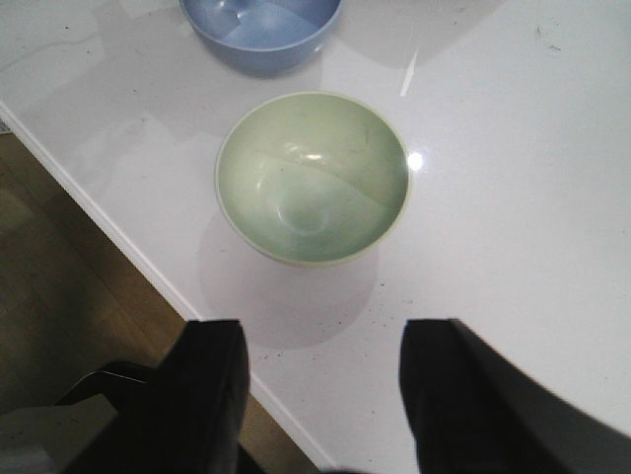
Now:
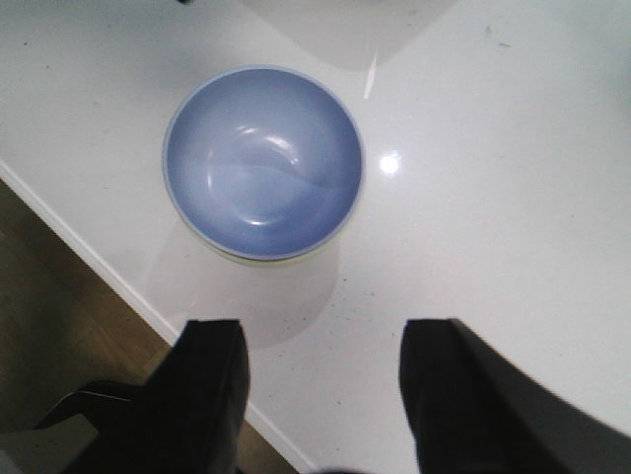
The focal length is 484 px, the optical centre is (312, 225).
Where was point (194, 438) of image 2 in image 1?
on the gripper
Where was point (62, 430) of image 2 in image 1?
[84, 409]
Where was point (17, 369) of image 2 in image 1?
[40, 346]
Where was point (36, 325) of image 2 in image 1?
[61, 304]
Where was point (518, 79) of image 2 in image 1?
[567, 84]
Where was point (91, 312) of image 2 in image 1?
[114, 294]
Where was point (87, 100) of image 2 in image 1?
[128, 90]
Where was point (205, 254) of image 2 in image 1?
[241, 251]
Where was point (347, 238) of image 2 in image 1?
[385, 242]
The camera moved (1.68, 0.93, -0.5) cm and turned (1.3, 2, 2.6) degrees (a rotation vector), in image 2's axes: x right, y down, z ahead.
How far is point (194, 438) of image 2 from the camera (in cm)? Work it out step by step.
Match in image 1: it moves with the camera, so can't triangulate
Depth ≈ 7.6 cm
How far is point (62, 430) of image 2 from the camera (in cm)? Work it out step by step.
Match in image 1: (84, 409)
Lens distortion: small
Corrected for the turn = (84, 409) rotated by (-1.3, -2, -2.6) degrees = (70, 436)
Parallax in x = 70 - 62 = 8 px, too small to triangulate
Depth ≈ 81.4 cm
